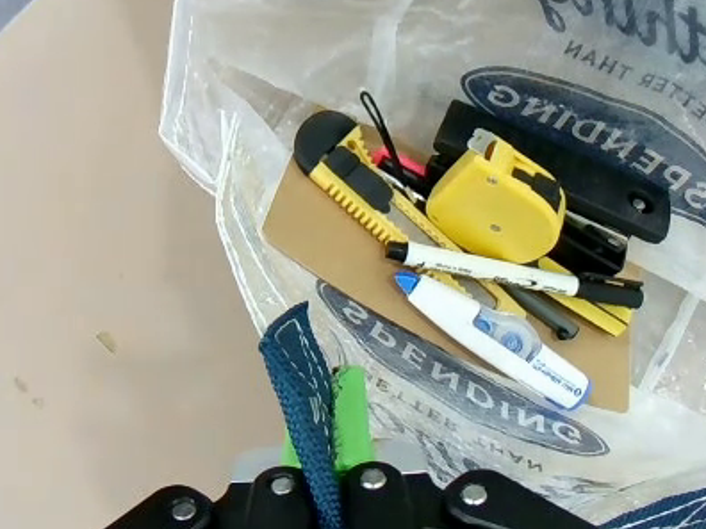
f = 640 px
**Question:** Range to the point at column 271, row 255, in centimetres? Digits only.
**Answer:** 19.1

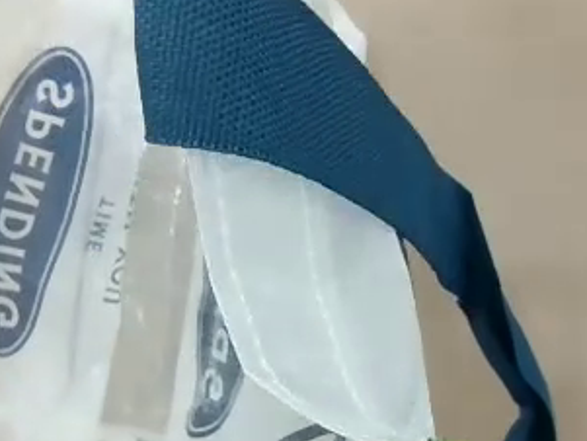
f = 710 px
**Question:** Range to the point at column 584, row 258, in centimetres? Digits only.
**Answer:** 34.7

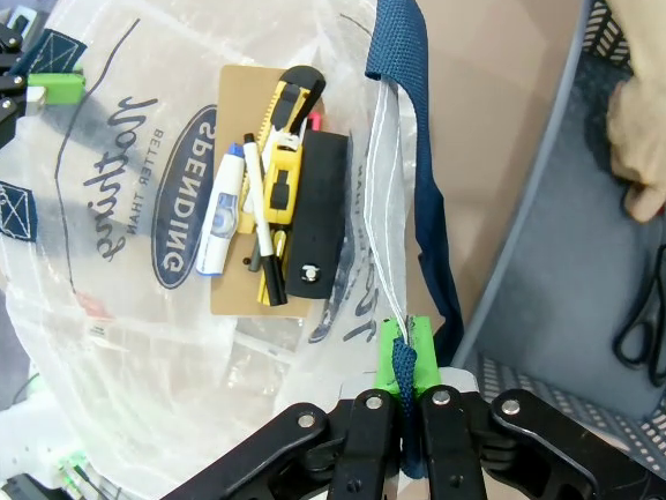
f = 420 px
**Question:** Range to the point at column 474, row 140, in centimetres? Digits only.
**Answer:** 32.8

